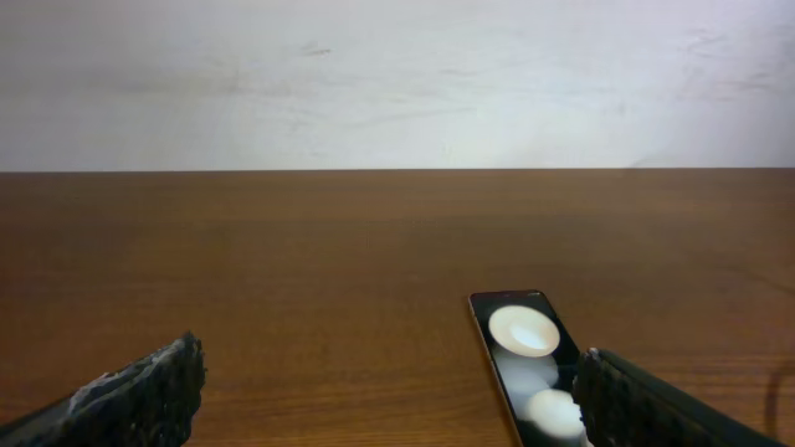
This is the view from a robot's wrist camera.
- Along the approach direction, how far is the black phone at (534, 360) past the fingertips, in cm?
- about 16 cm
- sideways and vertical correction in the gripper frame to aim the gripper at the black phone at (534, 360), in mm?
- 103 mm to the right, then 152 mm down
